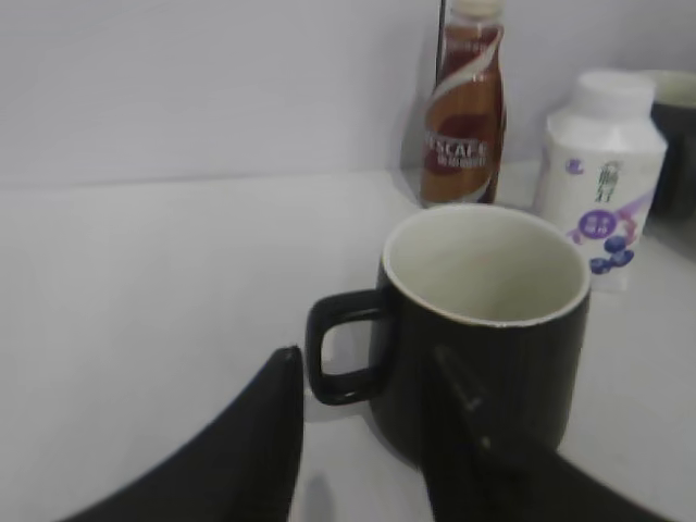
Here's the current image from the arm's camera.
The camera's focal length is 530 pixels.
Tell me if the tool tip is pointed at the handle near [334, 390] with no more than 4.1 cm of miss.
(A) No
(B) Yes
(A)
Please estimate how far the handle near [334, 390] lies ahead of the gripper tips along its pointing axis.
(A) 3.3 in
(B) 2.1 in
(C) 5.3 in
(A)
